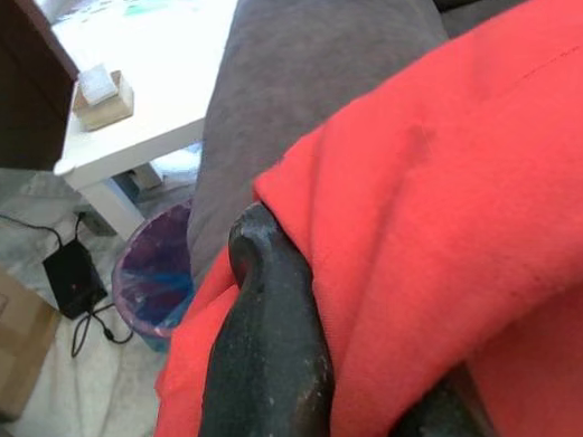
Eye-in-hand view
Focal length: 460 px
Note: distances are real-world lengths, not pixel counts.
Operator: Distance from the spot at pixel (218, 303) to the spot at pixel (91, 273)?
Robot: Somewhere around 1.05 metres.
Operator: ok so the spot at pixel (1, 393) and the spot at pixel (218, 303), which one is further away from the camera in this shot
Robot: It would be the spot at pixel (1, 393).
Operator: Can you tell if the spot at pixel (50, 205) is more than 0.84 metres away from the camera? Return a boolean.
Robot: true
